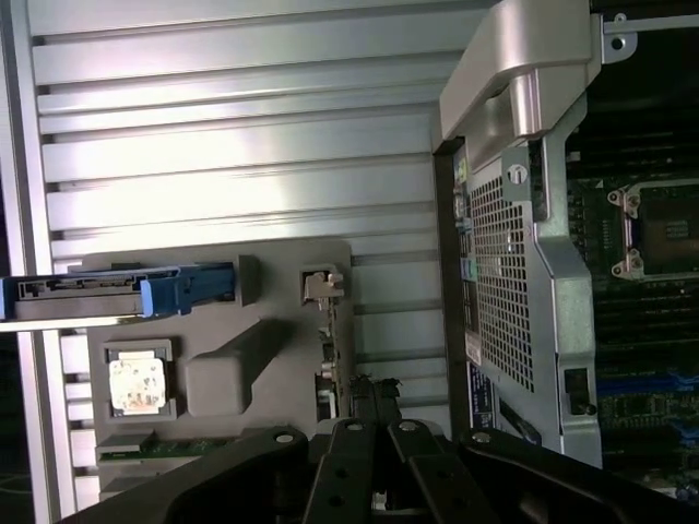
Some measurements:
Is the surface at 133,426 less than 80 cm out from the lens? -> yep
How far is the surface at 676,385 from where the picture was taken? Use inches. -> The depth is 13 in.
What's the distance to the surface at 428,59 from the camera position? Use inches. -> Approximately 13 in.
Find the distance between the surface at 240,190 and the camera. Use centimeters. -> The depth is 35 cm.
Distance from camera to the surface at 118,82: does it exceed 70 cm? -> nope
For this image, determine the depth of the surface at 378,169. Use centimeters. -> About 34 cm.
